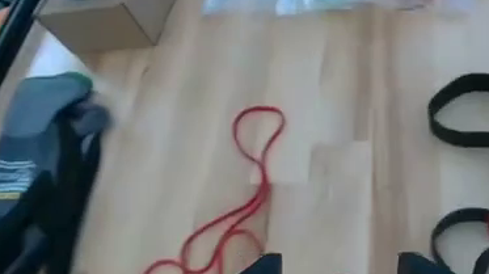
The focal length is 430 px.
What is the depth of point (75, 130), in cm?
36.6
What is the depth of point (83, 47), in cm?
42.8
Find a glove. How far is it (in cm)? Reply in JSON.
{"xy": [1, 228], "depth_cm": 32.7}
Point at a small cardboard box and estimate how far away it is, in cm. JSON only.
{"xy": [112, 21], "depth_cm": 39.0}
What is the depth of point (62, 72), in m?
0.43
